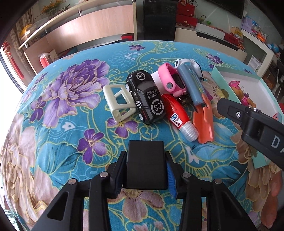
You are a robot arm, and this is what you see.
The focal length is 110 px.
### Which lies at a shorter distance from the camera: the pink watch at (171, 81) or the black box at (146, 163)?
black box

### I need to know which is nearer the camera, the white watch at (191, 65) or the spot at (139, 75).
spot at (139, 75)

### Which sits closer to the camera, the spot at (185, 68) or the spot at (139, 159), in this frame?
spot at (139, 159)

### The spot at (183, 49) or the spot at (146, 73), which one's closer?
spot at (146, 73)

### Please report the distance between the lens and the red tube at (179, 117). Answer in mm.
136

### Camera distance of the black toy car at (146, 96) in mm?
122

